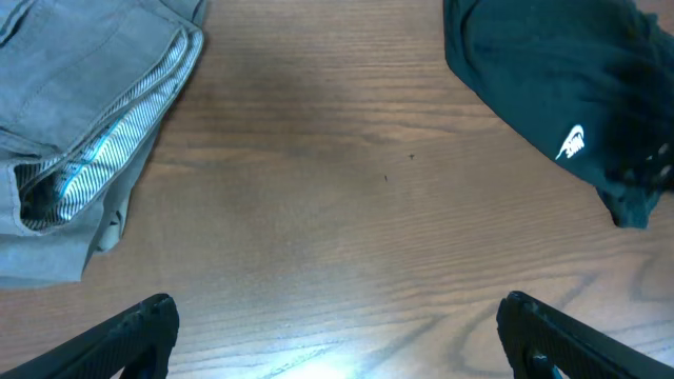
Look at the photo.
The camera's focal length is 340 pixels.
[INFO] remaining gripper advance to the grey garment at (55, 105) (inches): 5.9
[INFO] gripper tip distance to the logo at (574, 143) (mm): 423
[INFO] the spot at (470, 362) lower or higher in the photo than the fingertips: lower
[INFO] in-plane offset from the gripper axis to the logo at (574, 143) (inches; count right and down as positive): (10.9, 2.2)
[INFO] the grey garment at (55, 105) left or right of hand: left
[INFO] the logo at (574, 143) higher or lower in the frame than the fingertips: higher
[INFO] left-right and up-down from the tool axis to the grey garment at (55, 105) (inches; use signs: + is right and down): (-7.3, -1.0)
